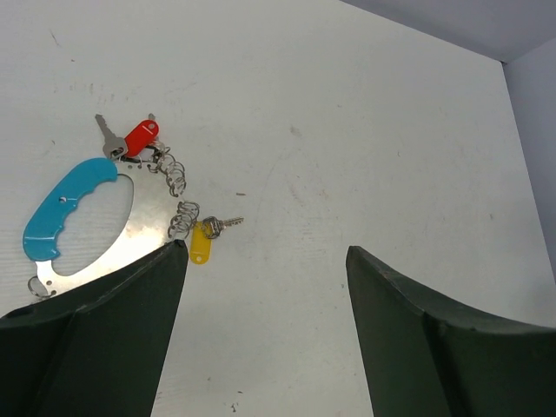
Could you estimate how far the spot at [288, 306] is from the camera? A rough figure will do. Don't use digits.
Four hundred nineteen millimetres.
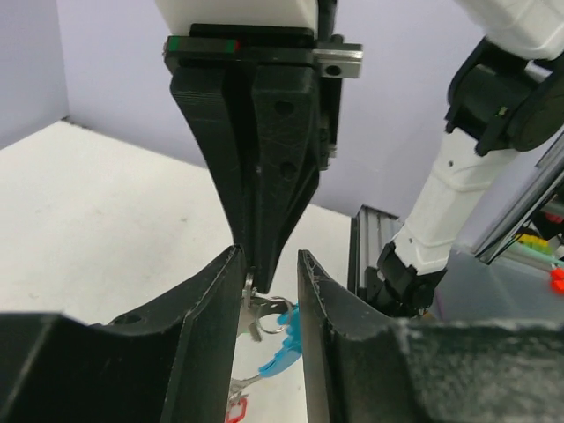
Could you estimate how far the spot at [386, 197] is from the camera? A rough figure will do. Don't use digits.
Seven hundred ninety-eight millimetres.
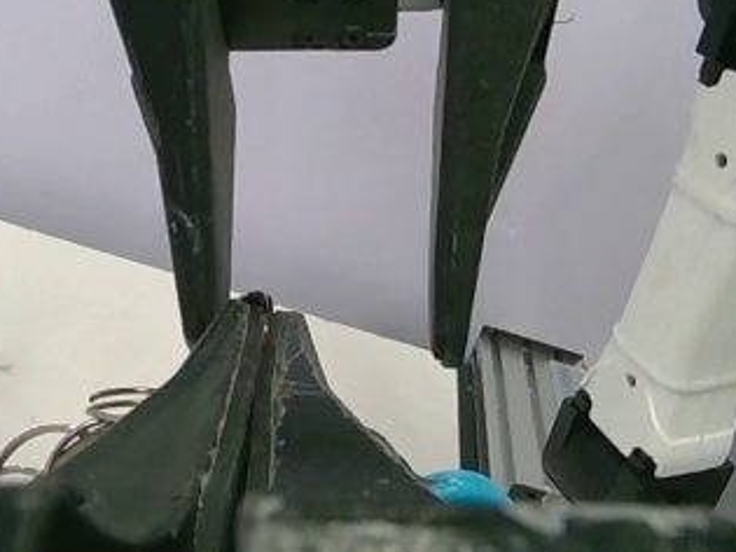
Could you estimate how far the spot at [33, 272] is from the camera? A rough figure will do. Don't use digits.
Seven hundred five millimetres.
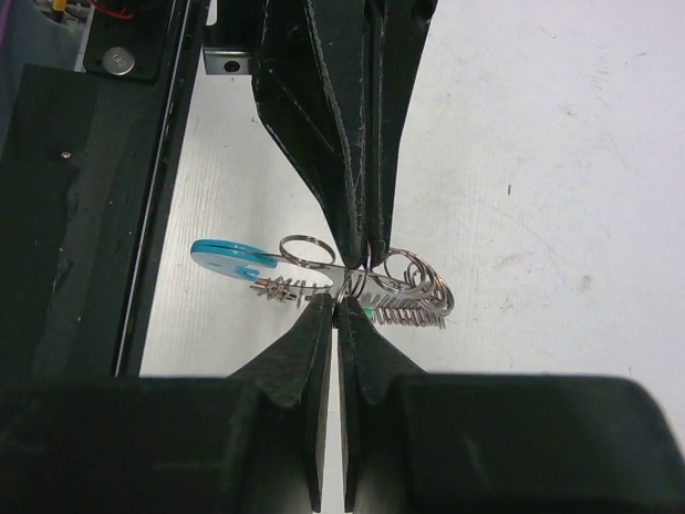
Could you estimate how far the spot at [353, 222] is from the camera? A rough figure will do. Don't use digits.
One hundred forty-four millimetres.
